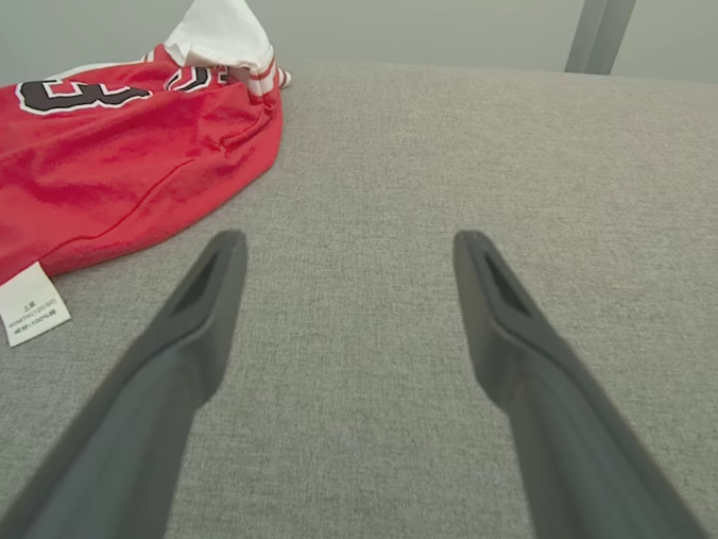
Could you tell me the width of the white care label seen at (29, 302)?
2.6 centimeters
When you look at this picture and think about how far things are from the camera, which would you say is nearer, the white care label seen at (29, 302) or the garment seen at (71, 164)?
The white care label
